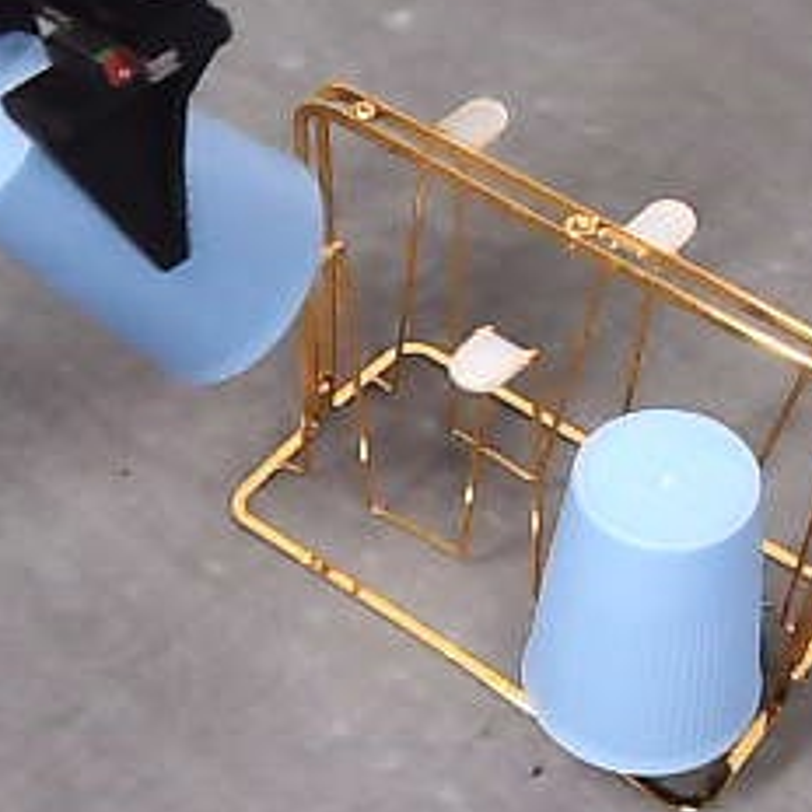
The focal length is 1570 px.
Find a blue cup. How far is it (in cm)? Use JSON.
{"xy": [645, 680], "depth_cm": 49.0}
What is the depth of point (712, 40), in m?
0.836
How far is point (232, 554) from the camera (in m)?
0.625
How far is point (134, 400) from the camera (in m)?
0.671
